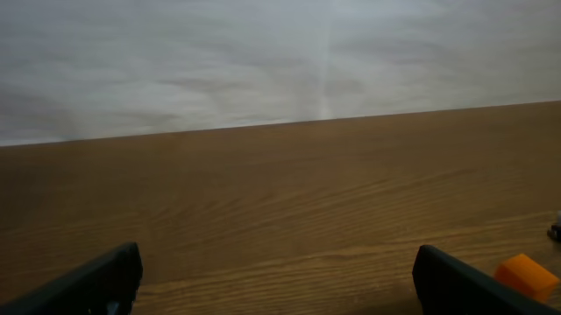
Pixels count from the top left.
how far left right up down to get on the small orange cube @ column 521, row 274
Report lengths in centimetres. Roughly is fine. Answer: right 19, down 11
What's the along-axis gap between the gripper tips and the small orange cube @ column 521, row 274 in centimetres? Roughly is fine. Answer: 10
